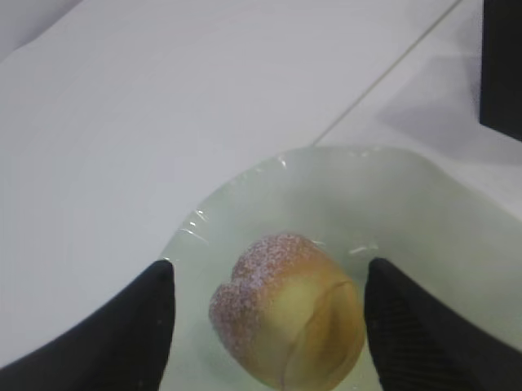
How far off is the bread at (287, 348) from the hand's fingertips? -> 0.7 in.
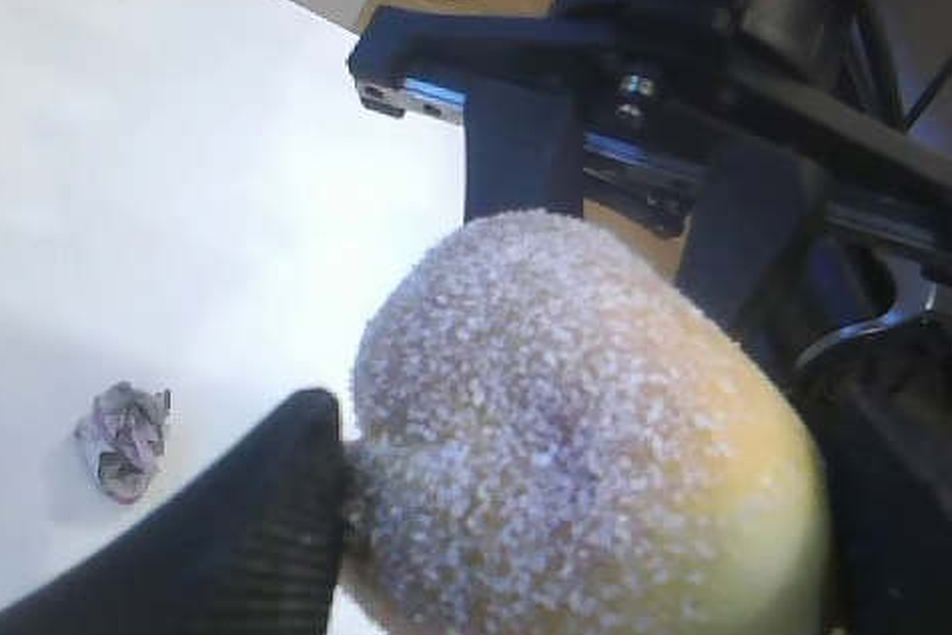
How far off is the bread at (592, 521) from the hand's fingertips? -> 0.9 in.
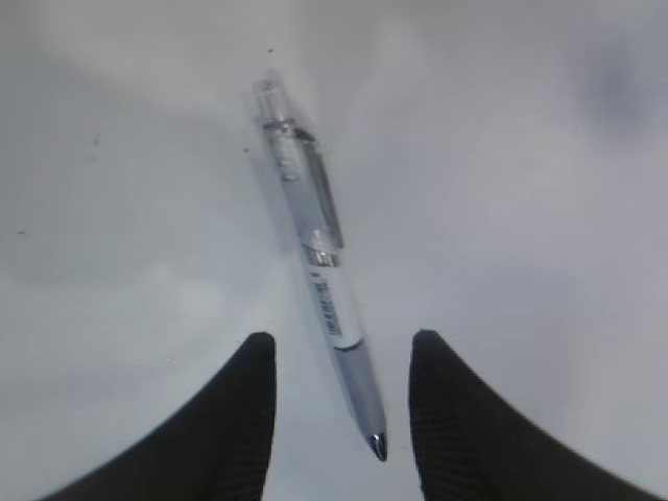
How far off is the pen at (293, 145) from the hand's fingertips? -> 3.0 in.
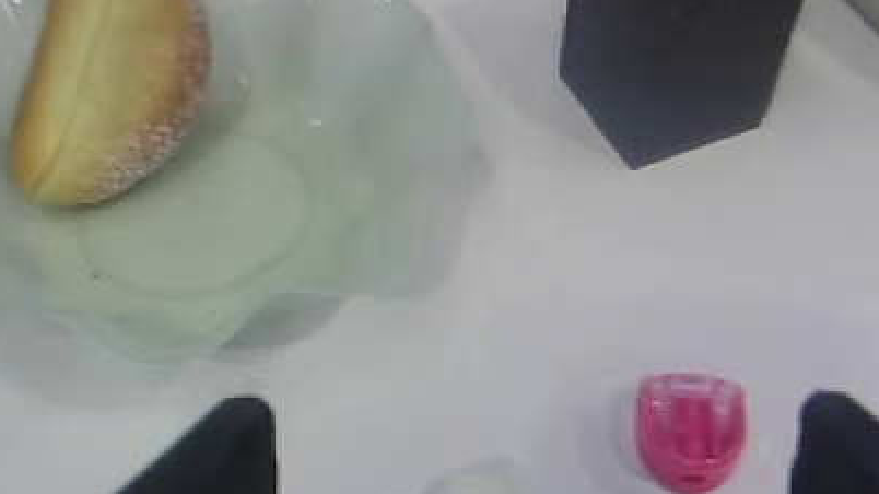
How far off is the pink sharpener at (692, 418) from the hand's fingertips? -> 10.2 in.
